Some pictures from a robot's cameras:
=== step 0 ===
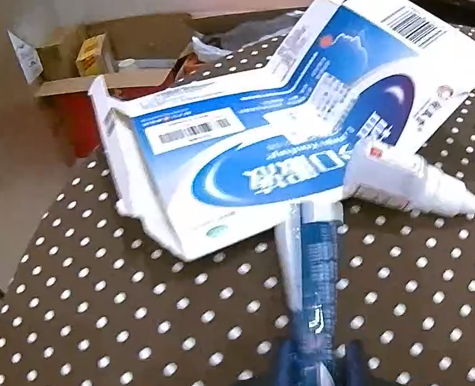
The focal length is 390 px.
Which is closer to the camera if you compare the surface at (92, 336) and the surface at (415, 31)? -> the surface at (92, 336)
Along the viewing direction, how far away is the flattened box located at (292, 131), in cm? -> about 19.6 cm
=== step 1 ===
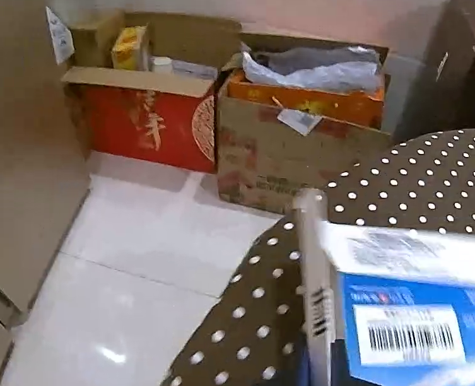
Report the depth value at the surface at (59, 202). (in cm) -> about 98.8 cm
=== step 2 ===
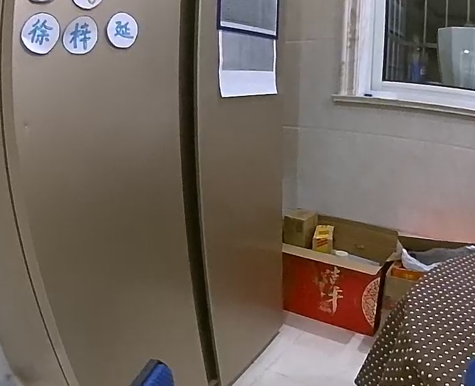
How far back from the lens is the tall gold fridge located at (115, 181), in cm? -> about 80.9 cm
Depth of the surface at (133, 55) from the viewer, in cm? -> about 78.2 cm
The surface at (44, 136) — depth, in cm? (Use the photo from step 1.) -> about 87.3 cm
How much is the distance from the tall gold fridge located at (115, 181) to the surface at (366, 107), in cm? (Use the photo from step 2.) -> about 110.1 cm
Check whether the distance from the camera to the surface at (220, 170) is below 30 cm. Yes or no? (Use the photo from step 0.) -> yes
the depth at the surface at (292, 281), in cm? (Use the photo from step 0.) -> about 13.3 cm
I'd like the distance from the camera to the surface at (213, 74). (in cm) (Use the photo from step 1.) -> about 112.2 cm
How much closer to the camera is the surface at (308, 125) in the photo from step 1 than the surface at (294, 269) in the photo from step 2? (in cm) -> 73.7 cm
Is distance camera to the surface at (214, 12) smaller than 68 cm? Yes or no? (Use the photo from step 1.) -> no
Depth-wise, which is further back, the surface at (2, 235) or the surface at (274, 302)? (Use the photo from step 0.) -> the surface at (2, 235)
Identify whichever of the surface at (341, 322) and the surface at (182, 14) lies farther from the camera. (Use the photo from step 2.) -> the surface at (341, 322)
